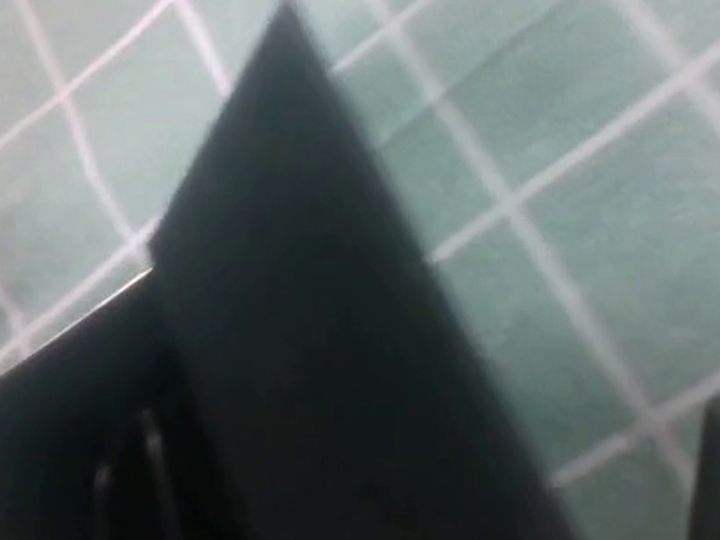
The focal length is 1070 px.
Q: What's the depth to the point at (696, 367), in cm? Just the number.
A: 19.2
Q: How much more depth does the point at (143, 52) have than the point at (613, 438), in cm? Just the number.
A: 6.6
Q: Find out if the point at (662, 97) is farther than 9.8 centimeters from the camera
(Y/N)
A: Y
Q: Find the depth of the point at (599, 87). In cm, please. Just the number.
A: 20.8
Q: depth of the point at (415, 140)
In cm, please. Just the number.
A: 22.4
